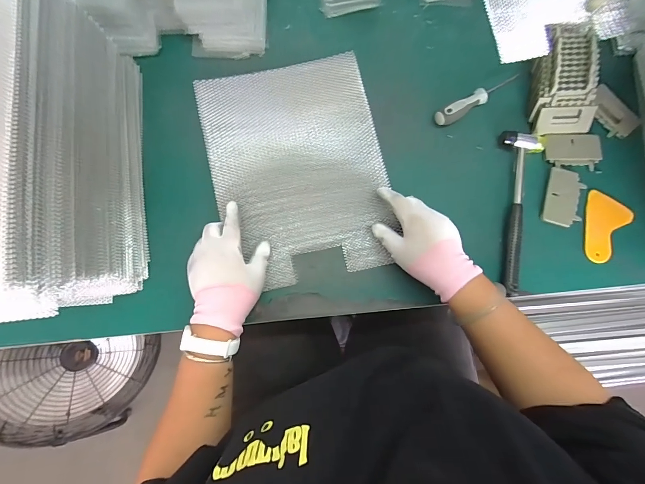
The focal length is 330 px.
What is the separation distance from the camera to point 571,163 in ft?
1.64

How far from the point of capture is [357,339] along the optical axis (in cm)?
66.4

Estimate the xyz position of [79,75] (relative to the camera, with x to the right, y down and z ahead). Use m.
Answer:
(-0.281, -0.193, 0.380)

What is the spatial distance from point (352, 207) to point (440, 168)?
0.16 meters

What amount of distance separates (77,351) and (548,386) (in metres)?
1.03

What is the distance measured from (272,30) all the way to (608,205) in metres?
0.57

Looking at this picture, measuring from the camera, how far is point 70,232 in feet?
1.10

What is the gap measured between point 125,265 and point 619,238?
764 millimetres

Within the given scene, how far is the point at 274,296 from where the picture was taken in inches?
18.16

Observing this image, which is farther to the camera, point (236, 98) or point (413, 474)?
point (236, 98)

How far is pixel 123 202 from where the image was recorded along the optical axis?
440 mm

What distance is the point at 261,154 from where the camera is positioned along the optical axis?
0.49 metres

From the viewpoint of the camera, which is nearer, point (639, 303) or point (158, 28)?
point (158, 28)

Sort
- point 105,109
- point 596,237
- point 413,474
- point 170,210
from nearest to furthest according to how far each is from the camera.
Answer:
1. point 413,474
2. point 105,109
3. point 596,237
4. point 170,210

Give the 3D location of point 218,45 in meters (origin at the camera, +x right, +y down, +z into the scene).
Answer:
(-0.156, -0.298, 0.497)

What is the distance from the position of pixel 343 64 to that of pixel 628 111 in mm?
454

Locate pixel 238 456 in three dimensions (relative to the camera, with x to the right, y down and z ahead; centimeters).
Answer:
(-6.5, 16.7, 25.6)

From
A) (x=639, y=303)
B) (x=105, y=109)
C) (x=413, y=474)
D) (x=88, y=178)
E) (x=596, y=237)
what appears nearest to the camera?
(x=413, y=474)

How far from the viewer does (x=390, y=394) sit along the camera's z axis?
0.29m

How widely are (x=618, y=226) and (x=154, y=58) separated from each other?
2.410 feet

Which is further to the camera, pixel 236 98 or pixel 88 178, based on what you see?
pixel 236 98

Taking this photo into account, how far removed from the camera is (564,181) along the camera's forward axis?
1.613 ft

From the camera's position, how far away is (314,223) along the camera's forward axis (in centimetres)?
47.9
